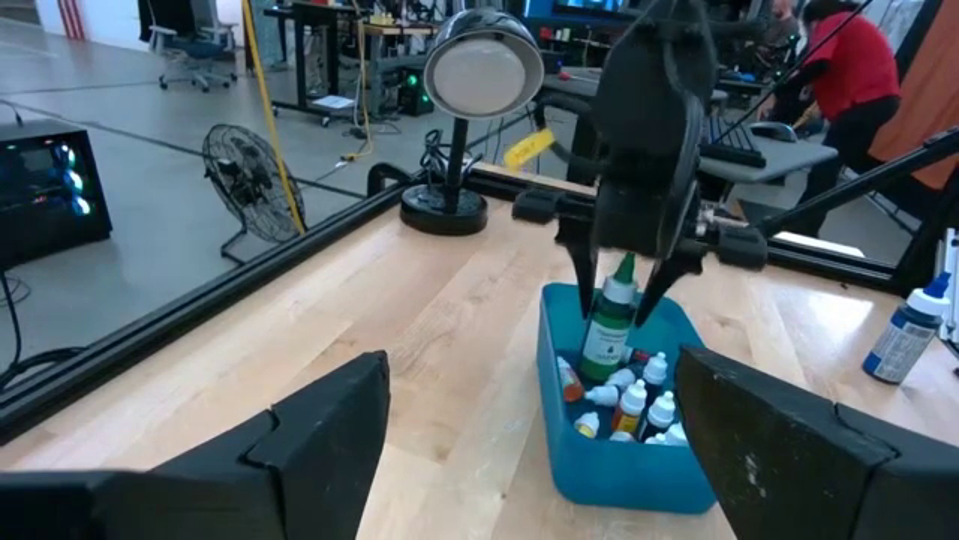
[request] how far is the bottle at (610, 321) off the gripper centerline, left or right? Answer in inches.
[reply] 3.6 inches to the right, approximately.
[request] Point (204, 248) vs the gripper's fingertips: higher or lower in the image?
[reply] Point (204, 248) is higher in the image.
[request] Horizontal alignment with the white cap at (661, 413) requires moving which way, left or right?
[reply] Right, that's it.
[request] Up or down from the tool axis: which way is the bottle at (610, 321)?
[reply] For pointing at the bottle at (610, 321), the required vertical shift in the end effector's frame is down.
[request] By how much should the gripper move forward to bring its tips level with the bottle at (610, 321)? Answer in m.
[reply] The bottle at (610, 321): 0.257 metres.
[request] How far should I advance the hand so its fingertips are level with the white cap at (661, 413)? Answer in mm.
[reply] Around 193 millimetres forward.
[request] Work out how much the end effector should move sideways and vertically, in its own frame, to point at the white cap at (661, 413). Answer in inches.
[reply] It's 4.5 inches to the right and 6.1 inches down.
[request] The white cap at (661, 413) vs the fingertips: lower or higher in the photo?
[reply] The white cap at (661, 413) is lower in the photo.
